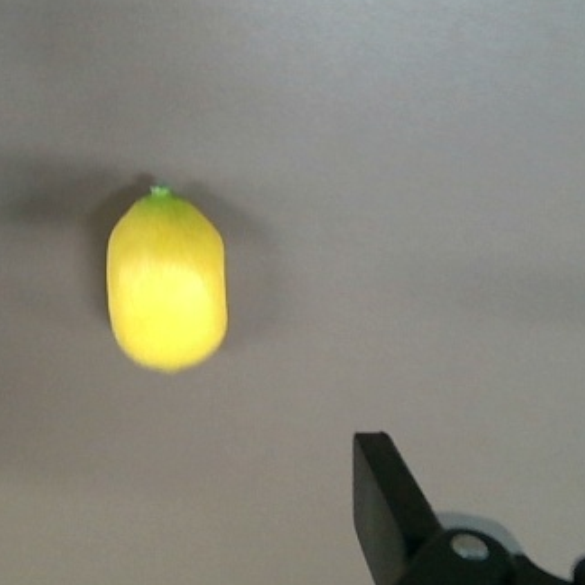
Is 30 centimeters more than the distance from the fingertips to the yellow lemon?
Yes

